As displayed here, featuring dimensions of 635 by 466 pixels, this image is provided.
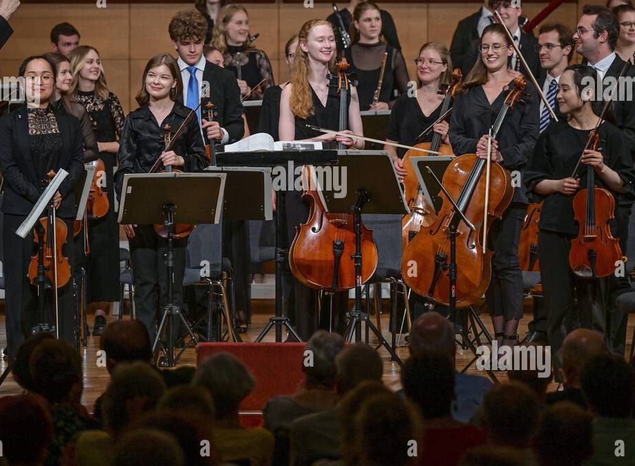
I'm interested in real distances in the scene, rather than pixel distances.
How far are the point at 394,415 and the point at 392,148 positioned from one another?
248 inches

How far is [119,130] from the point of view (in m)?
12.8

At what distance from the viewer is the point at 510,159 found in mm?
10336

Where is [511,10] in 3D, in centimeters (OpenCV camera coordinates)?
(109, -125, 1284)

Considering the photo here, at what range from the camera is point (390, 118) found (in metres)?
11.9

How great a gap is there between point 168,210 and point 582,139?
182cm

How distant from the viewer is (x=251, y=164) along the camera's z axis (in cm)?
967

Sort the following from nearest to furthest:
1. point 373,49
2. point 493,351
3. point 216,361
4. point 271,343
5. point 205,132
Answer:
point 216,361 → point 271,343 → point 493,351 → point 205,132 → point 373,49

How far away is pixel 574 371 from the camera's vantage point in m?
6.65

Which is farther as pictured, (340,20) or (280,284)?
(340,20)

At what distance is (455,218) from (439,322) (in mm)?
2962

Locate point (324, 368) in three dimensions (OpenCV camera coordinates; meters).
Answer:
(0.02, 0.37, 6.20)

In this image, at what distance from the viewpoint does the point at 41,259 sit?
9.57 metres

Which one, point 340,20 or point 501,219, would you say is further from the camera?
point 340,20

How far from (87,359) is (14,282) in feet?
3.36

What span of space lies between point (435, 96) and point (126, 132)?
6.01 ft

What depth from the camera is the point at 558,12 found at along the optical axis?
17710mm

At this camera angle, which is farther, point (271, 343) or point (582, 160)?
point (582, 160)

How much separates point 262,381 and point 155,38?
10.7 m

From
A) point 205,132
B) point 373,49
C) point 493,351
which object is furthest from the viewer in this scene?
point 373,49

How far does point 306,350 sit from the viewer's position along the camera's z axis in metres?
6.82

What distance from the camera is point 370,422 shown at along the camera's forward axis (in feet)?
16.5

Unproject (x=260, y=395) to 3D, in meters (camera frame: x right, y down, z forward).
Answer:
(-0.19, 0.54, 7.57)
